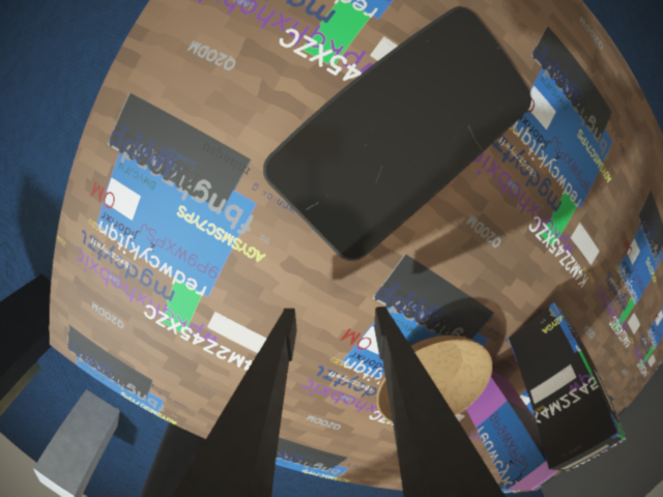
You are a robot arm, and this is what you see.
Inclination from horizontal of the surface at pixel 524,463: 90 deg
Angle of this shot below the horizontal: 70 deg
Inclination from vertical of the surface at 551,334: 0 deg
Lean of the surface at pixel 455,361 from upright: 90 deg
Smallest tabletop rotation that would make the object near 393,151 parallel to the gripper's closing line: 41 deg
